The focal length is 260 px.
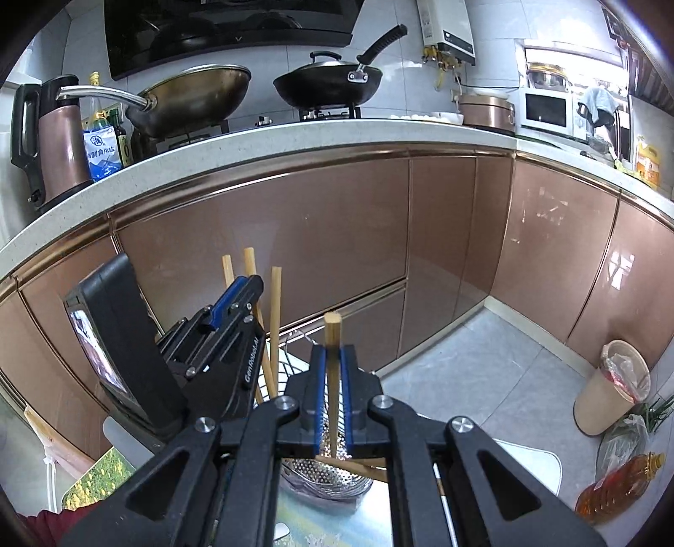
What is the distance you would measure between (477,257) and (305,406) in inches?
36.77

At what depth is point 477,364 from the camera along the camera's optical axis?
86.8 cm

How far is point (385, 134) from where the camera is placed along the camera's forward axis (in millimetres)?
425

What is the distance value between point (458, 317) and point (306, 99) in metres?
0.950

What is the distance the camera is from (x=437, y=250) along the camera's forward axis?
2.241 ft

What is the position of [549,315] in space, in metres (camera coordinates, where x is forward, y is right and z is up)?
(0.796, 0.897, -0.135)

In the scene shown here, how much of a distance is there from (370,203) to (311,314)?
0.261 meters

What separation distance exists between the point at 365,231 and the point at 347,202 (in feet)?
0.260

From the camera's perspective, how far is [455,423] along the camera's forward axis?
0.061 m

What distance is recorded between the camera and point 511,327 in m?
0.990

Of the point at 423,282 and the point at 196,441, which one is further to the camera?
the point at 423,282

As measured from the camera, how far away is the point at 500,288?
3.296ft

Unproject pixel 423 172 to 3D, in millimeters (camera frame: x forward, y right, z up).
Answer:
(527, 204, 253)

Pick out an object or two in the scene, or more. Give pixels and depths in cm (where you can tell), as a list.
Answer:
- speckled counter [253, 139]: 32.4 cm
- lined bin [611, 387]
- oil bottle [619, 488]
- kettle [55, 139]

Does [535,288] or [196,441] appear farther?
[535,288]

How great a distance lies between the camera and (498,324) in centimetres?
102.1

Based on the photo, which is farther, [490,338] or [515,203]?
[490,338]

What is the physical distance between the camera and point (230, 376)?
0.381 ft
